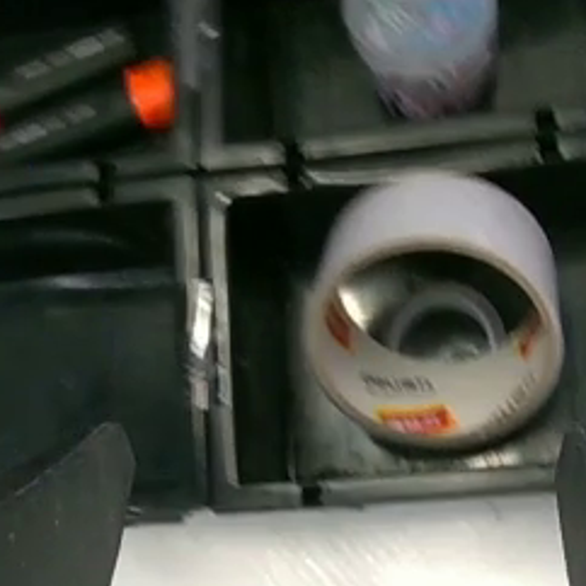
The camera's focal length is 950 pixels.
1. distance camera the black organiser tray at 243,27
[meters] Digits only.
0.390
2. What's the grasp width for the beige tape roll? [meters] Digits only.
0.081
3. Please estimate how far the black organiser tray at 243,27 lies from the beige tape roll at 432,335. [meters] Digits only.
0.148
